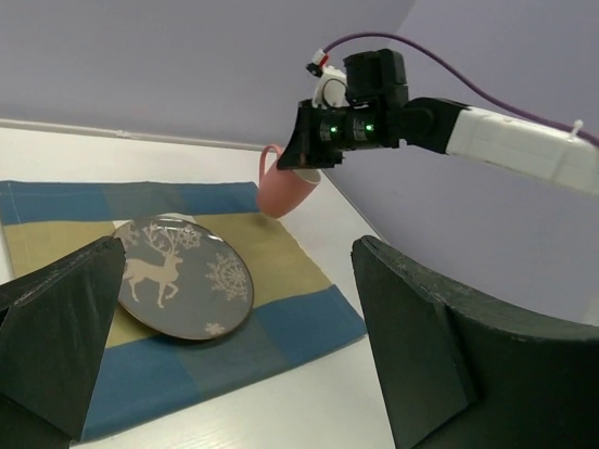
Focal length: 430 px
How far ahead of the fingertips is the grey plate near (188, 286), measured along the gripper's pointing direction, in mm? 184 millimetres
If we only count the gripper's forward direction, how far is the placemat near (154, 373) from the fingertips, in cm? 5.8 centimetres
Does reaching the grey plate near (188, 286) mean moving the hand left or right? left
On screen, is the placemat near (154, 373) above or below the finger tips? below
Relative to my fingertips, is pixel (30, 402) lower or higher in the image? lower
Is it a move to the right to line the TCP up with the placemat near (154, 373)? no
